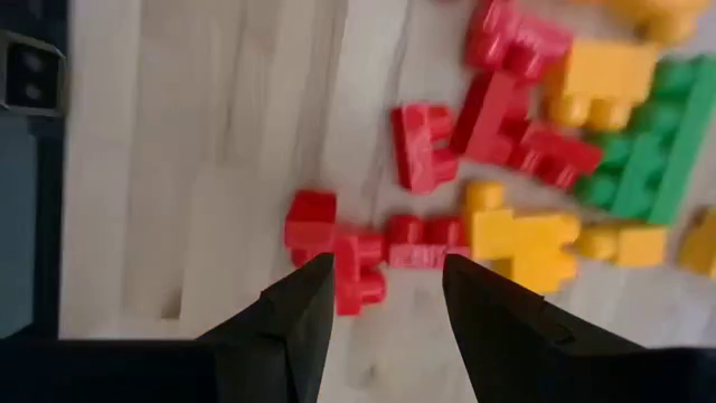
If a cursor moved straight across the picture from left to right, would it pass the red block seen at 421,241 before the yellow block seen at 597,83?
yes
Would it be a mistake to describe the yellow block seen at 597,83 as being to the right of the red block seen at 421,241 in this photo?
no
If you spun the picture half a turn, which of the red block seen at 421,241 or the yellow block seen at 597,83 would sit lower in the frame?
the yellow block
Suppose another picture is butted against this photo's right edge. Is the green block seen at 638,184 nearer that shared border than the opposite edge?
yes
